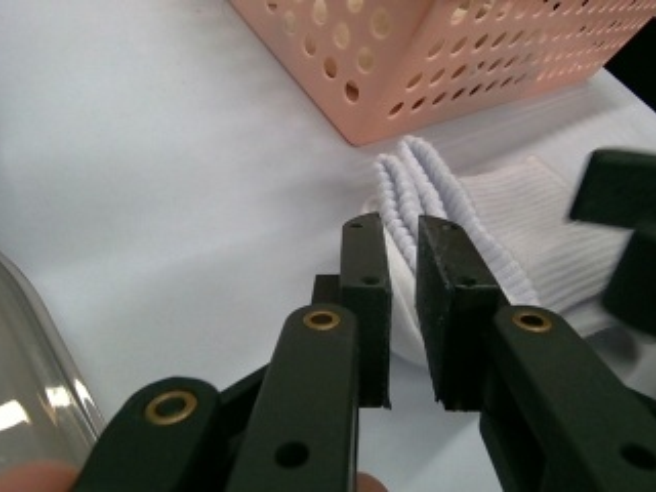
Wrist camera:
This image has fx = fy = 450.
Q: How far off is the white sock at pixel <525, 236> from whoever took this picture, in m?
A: Depth: 0.188 m.
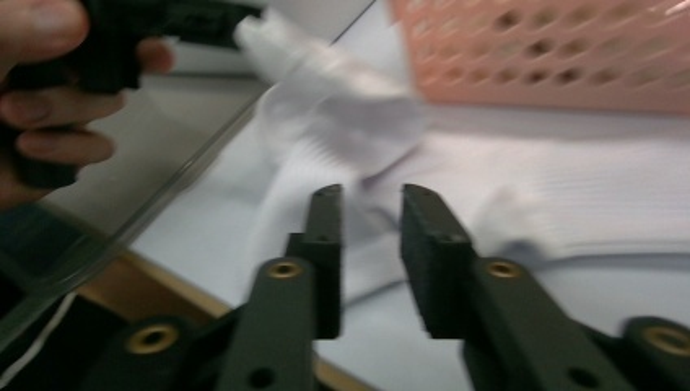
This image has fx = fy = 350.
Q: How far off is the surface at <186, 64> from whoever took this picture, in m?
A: Depth: 0.375 m.
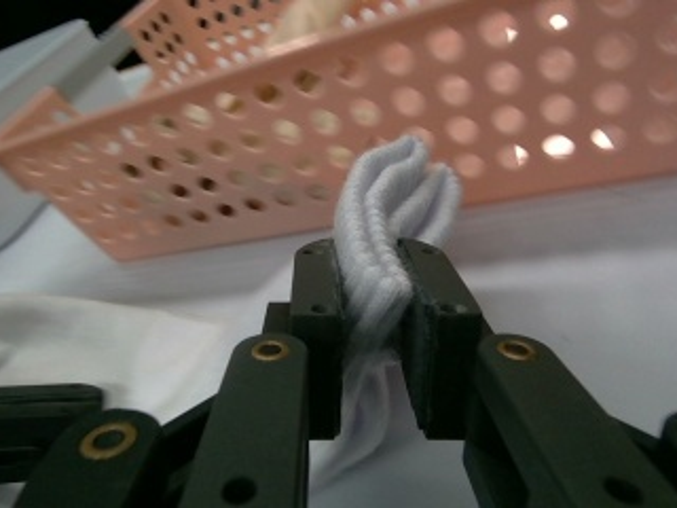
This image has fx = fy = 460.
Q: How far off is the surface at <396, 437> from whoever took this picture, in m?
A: Depth: 0.124 m.
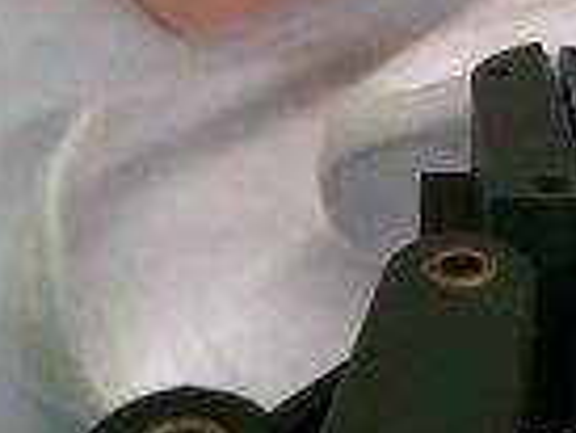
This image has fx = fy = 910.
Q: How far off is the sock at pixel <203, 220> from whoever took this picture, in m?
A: Depth: 0.197 m.
